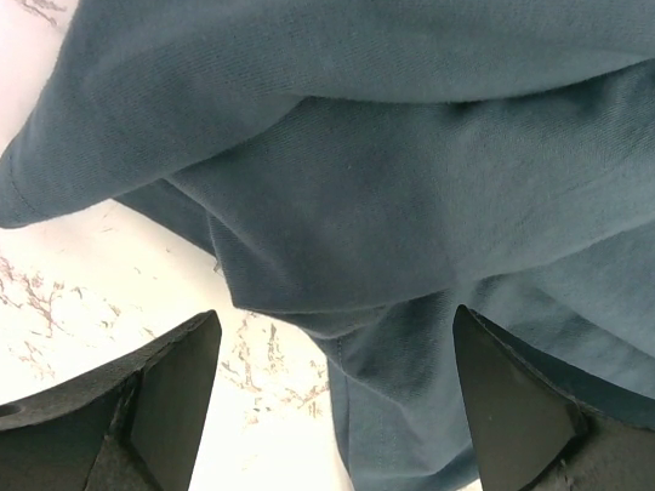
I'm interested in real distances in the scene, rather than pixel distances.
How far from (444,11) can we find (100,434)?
0.10 metres

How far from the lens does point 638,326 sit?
16.2 centimetres

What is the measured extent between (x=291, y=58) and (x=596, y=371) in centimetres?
17.0

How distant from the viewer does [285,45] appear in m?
0.10

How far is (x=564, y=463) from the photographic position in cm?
7.4

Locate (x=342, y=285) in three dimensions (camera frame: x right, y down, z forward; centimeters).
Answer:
(0.4, 1.1, 12.7)

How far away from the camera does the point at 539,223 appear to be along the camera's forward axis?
13.2cm

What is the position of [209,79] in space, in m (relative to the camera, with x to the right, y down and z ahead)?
(-0.025, -0.036, 0.104)

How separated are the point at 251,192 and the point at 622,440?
0.10 meters

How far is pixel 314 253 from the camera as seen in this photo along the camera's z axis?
12.6 cm

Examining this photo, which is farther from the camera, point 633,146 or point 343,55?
point 633,146

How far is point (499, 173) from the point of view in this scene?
4.87 inches

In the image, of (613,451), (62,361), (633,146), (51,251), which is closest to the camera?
(613,451)

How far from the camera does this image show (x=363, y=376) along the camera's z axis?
170 mm

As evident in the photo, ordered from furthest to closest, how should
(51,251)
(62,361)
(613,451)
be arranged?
(62,361), (51,251), (613,451)

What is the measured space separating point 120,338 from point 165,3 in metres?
0.14

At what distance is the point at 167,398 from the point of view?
4.14 inches

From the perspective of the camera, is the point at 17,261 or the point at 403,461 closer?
the point at 17,261

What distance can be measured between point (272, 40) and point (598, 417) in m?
0.09

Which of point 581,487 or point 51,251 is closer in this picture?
point 581,487

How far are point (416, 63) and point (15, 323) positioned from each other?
0.19m

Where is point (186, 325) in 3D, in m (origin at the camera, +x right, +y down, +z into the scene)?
(-0.038, 0.022, 0.130)

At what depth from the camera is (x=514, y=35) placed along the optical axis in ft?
0.34
